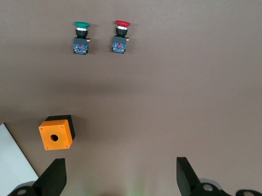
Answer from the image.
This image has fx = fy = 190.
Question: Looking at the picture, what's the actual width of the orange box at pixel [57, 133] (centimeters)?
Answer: 9.2 centimeters.

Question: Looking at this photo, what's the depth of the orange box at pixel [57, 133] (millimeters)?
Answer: 522 millimeters.

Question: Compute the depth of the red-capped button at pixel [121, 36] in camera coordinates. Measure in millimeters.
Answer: 481 millimeters.

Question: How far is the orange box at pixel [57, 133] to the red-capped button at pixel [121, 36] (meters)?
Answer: 0.319 meters.

